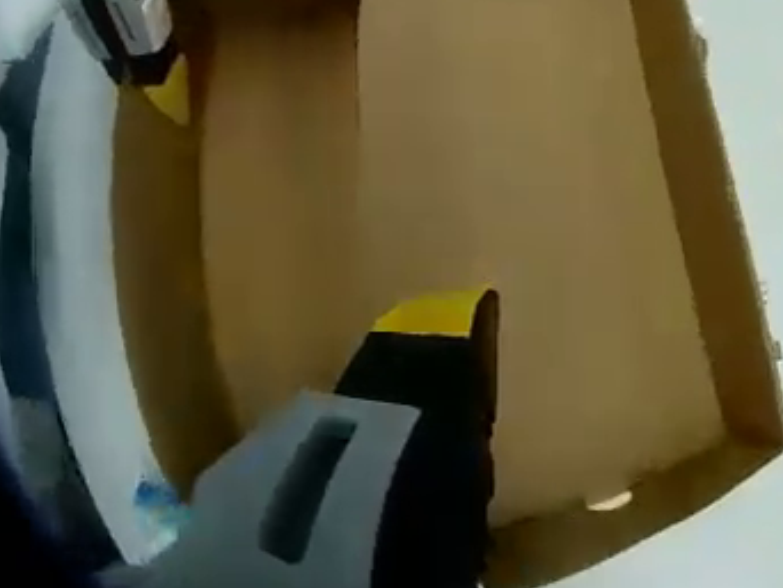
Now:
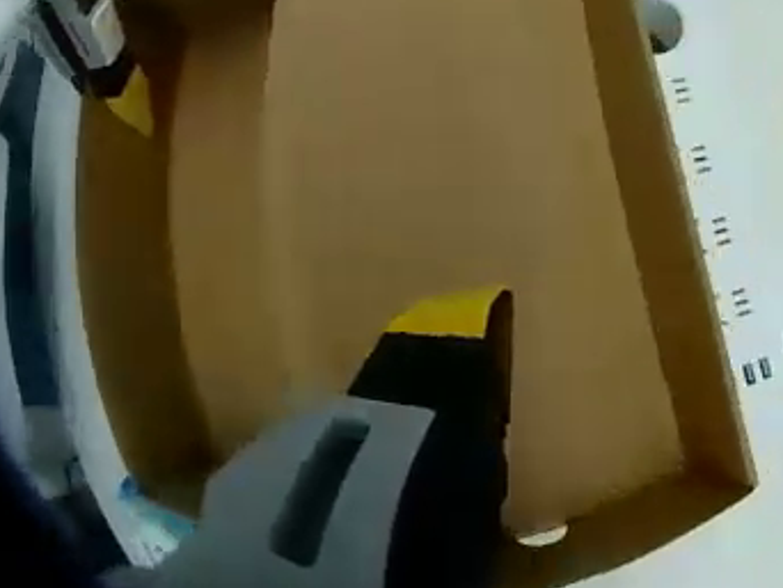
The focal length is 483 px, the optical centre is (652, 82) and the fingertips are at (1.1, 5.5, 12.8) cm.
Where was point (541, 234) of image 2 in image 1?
[597, 233]
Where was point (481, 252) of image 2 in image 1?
[541, 250]
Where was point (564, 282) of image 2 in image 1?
[617, 274]
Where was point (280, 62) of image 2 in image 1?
[364, 67]
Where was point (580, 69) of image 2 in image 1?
[635, 88]
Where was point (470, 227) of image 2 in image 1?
[535, 227]
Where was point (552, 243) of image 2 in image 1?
[607, 241]
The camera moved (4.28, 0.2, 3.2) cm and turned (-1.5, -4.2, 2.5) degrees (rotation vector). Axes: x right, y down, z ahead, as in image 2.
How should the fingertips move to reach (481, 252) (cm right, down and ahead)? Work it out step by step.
Match in image 1: (541, 250)
Lens distortion: too large to triangulate
Estimated depth ≈ 16.9 cm
Right of the camera ≈ -6.5 cm
Down from the camera ≈ 6.5 cm
Offset = (right, down, depth) − fingertips = (-6.5, 6.5, 16.9) − (1.1, 5.5, 12.8) = (-7.6, 1.0, 4.1) cm
Between the fingers? no
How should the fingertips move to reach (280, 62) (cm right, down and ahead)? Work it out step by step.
Match in image 1: (364, 67)
Lens distortion: too large to triangulate
Estimated depth ≈ 15.1 cm
Right of the camera ≈ -14.9 cm
Down from the camera ≈ -0.8 cm
Offset = (right, down, depth) − fingertips = (-14.9, -0.8, 15.1) − (1.1, 5.5, 12.8) = (-16.0, -6.3, 2.3) cm
Between the fingers? no
